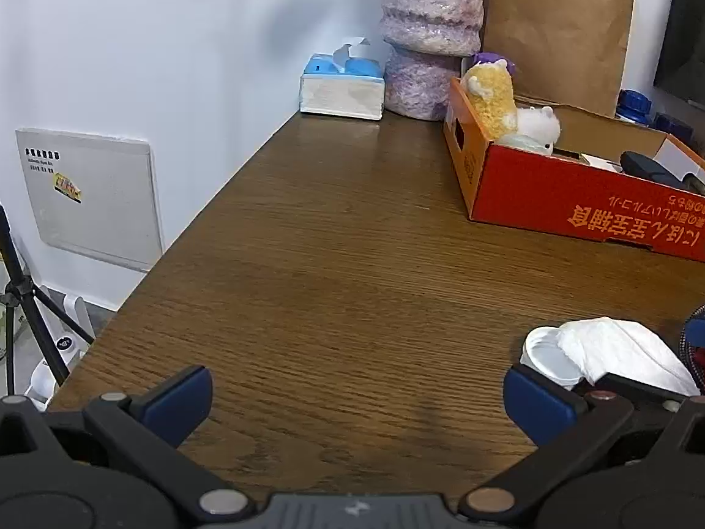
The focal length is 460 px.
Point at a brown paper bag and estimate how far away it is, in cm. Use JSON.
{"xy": [560, 15], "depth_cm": 48.9}
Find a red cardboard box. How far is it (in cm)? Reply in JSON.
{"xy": [560, 194], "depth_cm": 34.2}
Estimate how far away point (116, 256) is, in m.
0.977
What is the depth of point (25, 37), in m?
0.694
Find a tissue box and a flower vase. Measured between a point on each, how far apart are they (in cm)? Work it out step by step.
Tissue box: at (353, 92), depth ≈ 52.3 cm
Flower vase: at (434, 6), depth ≈ 47.1 cm
Gap in the image plane ≈ 13.4 cm
Depth gap = 52.3 - 47.1 = 5.2 cm
Distance = √(gap in the image plane² + depth gap²) = √(13.4² + 5.2²) = 14.4 cm
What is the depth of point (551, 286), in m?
0.309
